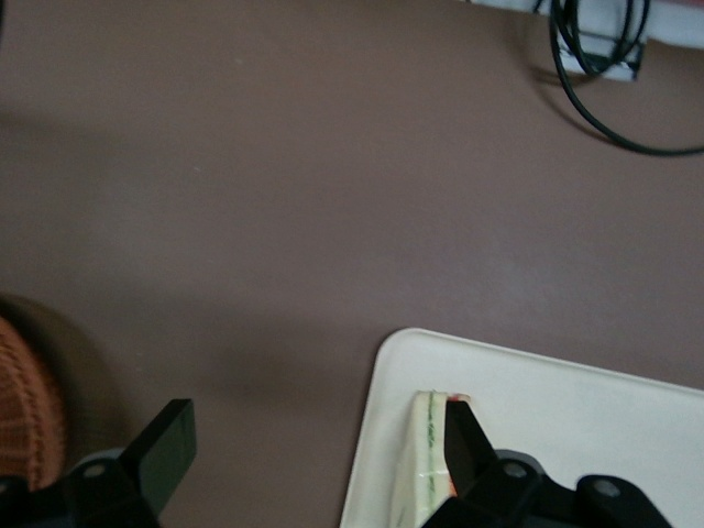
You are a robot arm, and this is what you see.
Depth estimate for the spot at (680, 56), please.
~397mm
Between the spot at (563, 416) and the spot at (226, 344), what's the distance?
~314mm
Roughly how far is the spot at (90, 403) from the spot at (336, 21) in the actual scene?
~432mm
